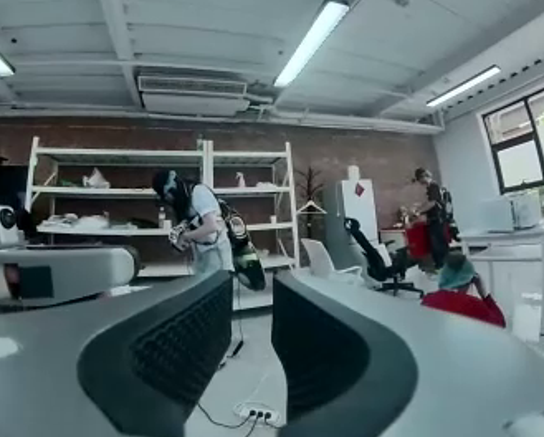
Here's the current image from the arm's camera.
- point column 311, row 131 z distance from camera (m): 3.9
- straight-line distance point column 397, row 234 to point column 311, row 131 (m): 2.1
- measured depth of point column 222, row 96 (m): 2.8
